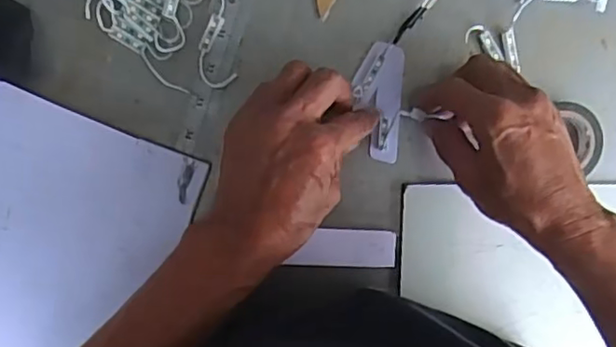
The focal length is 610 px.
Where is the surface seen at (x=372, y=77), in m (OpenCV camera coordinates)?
(0.047, -0.068, 0.446)

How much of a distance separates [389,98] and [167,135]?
0.16m

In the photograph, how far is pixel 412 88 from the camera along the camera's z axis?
1.494ft

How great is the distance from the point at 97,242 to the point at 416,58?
27.0 centimetres

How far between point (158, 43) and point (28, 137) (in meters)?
0.11

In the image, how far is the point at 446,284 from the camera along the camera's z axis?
0.47m

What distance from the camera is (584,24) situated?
458 mm

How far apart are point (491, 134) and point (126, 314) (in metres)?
0.24

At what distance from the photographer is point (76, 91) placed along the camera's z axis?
1.443 feet

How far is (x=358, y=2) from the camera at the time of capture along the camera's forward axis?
450 mm

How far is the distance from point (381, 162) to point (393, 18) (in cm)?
10.5

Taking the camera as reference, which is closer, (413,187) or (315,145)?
(315,145)

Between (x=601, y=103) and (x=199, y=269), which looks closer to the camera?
(x=199, y=269)

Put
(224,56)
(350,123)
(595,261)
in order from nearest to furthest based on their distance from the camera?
(595,261), (350,123), (224,56)

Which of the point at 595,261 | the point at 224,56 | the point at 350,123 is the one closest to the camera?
the point at 595,261

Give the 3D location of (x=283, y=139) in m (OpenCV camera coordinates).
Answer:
(-0.014, -0.019, 0.365)

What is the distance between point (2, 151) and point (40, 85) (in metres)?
0.05

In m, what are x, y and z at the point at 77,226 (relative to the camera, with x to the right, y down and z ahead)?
(-0.167, 0.039, 0.449)

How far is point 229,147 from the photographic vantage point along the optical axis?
1.299 ft

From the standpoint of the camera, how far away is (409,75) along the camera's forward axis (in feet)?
1.49

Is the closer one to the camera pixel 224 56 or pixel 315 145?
pixel 315 145

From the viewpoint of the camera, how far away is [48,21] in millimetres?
438

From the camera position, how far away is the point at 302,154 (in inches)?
14.25
